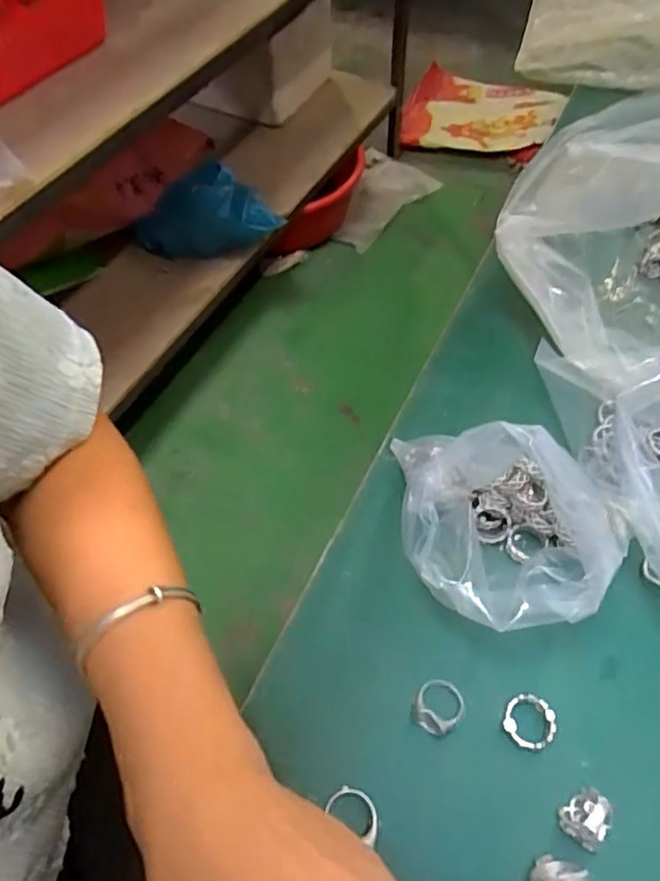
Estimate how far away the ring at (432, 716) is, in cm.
30.3
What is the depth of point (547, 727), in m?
0.292
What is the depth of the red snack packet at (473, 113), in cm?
160.0
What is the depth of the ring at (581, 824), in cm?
27.3
